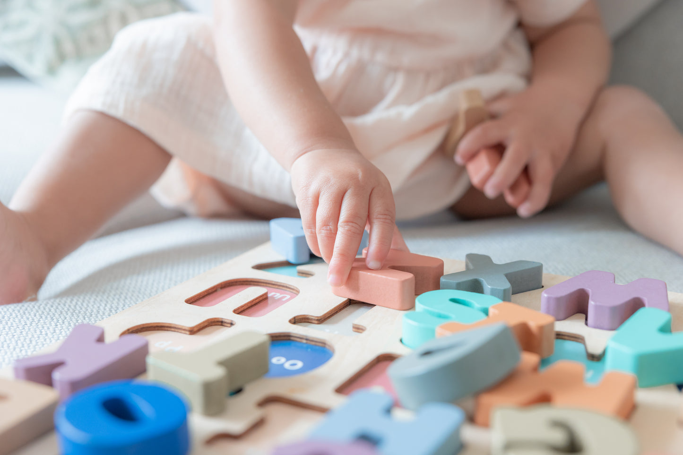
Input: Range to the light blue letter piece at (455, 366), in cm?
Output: 27.7 cm
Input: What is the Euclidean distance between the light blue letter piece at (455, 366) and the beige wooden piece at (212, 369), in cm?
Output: 7.6 cm
